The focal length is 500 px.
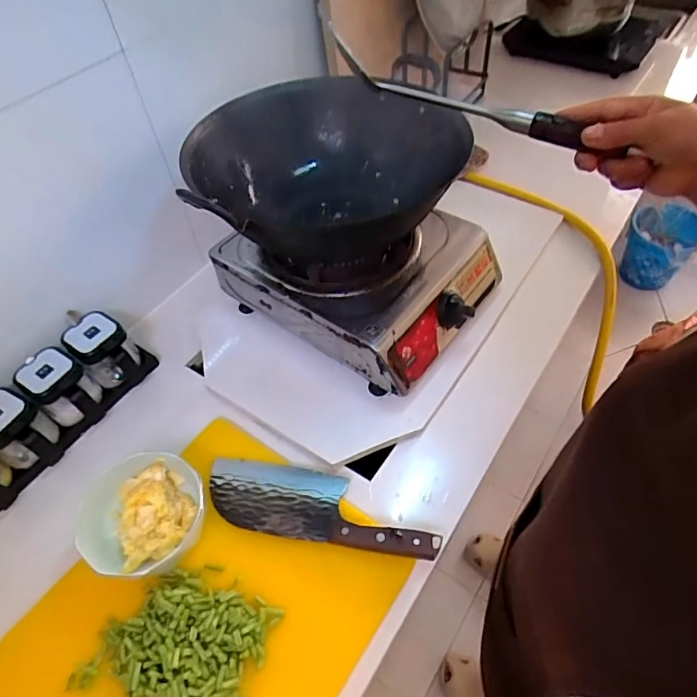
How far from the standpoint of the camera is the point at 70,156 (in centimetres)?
72.5

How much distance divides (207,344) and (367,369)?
28.3cm

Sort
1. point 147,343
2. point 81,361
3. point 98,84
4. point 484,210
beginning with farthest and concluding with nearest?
1. point 484,210
2. point 147,343
3. point 81,361
4. point 98,84

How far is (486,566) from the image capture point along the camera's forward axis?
4.269ft

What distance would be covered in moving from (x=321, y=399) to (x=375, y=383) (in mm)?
83

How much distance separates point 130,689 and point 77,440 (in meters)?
0.334

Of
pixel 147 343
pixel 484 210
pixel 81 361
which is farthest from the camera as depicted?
pixel 484 210

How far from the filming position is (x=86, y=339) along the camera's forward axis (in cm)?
70.7

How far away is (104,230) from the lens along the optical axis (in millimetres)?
822

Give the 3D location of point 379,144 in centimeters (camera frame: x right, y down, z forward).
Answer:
(4.5, -29.3, 71.4)

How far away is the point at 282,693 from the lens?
515 millimetres

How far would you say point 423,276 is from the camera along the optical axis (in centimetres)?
71.2

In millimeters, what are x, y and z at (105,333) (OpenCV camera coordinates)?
(-346, -21, 708)

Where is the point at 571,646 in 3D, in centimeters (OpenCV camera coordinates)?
(12.1, 16.2, 27.0)

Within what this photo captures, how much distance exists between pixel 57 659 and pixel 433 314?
599 mm

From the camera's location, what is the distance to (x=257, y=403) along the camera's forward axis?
728 mm

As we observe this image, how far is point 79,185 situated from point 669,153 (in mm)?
770

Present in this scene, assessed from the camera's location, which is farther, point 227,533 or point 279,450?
point 279,450

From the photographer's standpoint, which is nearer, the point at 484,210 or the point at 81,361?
the point at 81,361

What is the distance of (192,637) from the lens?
529mm

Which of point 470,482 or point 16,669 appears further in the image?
point 470,482

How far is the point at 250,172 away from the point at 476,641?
118.7 centimetres

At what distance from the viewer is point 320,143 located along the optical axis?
2.527ft
